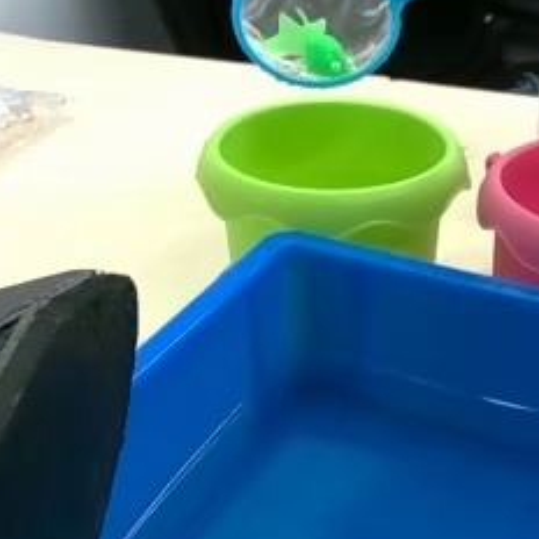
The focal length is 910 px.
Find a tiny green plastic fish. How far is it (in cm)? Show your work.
Pixel: (300, 38)
Edges: (280, 27), (354, 66)
Apparent size = sqrt((354 - 280)^2 + (66 - 27)^2) = 84 px
Actual size ≈ 4.0 cm
Distance = focal length * actual size / apparent size = 910 * 4.0 / 84 = 43.3 cm
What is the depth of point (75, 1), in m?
1.014
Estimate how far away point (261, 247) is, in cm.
33.5
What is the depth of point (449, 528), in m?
0.324
